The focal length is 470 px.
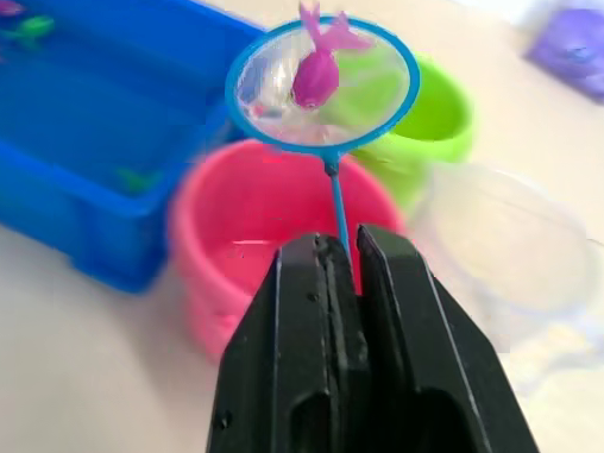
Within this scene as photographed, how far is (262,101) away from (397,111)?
5.2cm

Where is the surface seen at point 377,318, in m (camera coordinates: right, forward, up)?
(0.011, 0.067, -0.013)

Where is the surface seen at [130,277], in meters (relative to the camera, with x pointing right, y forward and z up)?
(-0.093, 0.257, -0.028)

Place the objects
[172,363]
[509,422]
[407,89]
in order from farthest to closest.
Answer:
[172,363]
[407,89]
[509,422]

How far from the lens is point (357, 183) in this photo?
237 millimetres

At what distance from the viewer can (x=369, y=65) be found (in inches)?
6.77

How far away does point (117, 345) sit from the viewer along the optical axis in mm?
241

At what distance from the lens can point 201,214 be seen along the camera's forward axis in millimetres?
234

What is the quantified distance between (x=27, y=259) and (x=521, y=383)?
0.953ft

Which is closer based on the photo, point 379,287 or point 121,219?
point 379,287

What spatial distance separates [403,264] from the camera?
73 mm

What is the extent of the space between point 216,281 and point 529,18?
0.63 m

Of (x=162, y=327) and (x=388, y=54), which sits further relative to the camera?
(x=162, y=327)

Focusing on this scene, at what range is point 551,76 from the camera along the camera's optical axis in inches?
21.43

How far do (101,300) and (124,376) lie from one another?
44mm

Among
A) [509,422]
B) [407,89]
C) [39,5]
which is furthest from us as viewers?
[39,5]

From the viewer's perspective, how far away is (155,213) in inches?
8.95

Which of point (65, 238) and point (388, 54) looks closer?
point (388, 54)

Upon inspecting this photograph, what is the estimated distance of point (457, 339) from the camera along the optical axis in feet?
0.20

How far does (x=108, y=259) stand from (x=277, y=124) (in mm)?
132

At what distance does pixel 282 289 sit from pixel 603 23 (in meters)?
0.66

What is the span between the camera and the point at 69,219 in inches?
9.34

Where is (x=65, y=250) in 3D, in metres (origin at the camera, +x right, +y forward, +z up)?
(-0.131, 0.263, -0.013)
